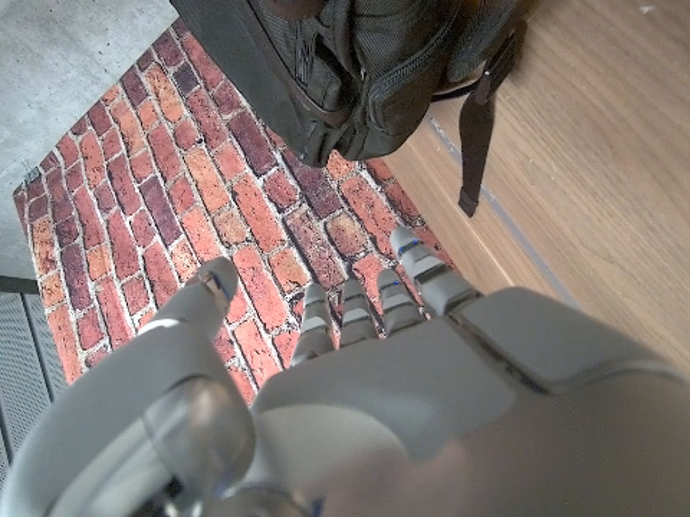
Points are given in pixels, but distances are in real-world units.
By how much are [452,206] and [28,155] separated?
4.462 ft

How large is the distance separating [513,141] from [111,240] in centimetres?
87.6

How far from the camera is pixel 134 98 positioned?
2.823 ft

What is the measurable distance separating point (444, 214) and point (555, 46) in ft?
1.075

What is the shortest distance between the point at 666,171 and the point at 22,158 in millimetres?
1524

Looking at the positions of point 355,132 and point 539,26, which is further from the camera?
point 355,132

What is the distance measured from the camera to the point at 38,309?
1374 mm

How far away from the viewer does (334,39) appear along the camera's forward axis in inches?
8.57

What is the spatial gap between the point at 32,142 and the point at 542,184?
1421mm

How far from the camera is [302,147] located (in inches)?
16.22

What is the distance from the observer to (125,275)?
719mm

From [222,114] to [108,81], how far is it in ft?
1.748

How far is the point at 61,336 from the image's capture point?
688mm

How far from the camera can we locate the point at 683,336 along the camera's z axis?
0.251 meters

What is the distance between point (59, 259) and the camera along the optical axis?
0.761 metres

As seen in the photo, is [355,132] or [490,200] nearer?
[355,132]

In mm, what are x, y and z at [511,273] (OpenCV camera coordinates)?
(210, 19, 440)

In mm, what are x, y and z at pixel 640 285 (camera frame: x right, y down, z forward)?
(212, 18, 259)

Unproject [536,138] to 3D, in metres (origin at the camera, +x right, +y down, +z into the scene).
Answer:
(0.146, -0.085, 0.268)

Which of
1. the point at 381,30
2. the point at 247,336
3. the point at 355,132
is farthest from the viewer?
the point at 247,336

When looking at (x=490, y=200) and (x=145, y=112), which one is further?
(x=145, y=112)

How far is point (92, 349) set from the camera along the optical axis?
2.200 ft

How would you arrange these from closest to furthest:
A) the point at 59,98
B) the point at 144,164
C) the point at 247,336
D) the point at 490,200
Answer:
the point at 490,200, the point at 247,336, the point at 144,164, the point at 59,98
